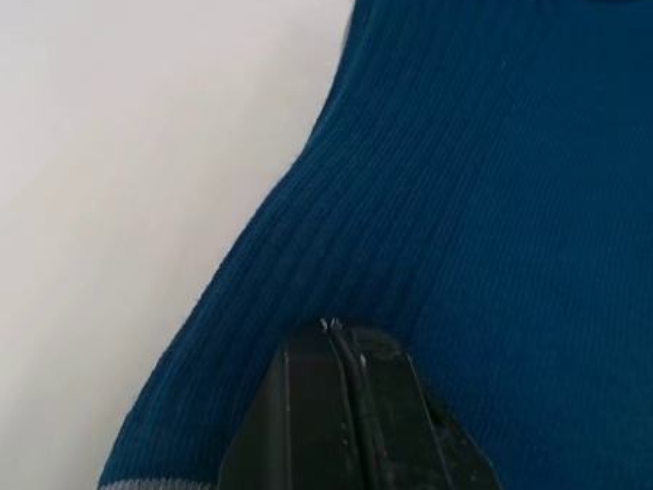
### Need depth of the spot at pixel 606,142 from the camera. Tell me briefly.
I'd estimate 0.122 m.

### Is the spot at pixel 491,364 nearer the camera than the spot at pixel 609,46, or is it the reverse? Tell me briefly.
The spot at pixel 491,364 is the nearer one.

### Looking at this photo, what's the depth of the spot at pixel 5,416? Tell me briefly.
Around 0.097 m.

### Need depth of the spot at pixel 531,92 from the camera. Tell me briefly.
Depth: 0.126 m.

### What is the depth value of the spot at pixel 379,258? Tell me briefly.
It's roughly 0.100 m from the lens.

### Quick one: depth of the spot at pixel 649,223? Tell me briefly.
It's about 0.115 m away.

